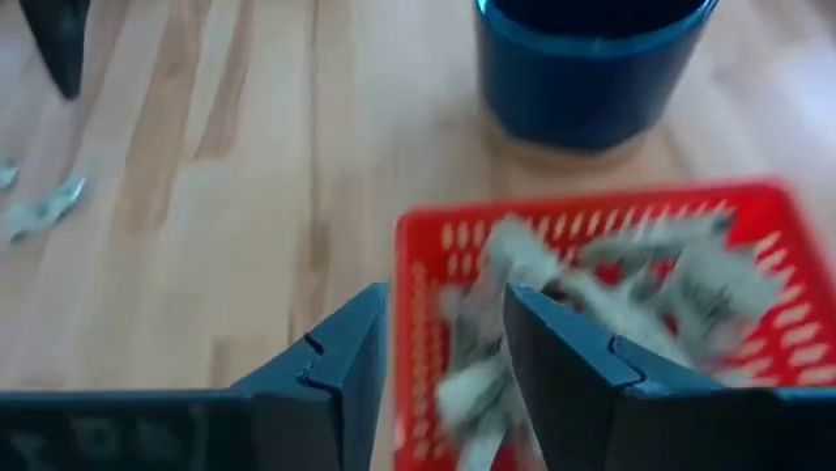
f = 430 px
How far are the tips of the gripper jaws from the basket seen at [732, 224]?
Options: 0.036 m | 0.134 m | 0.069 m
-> 0.134 m
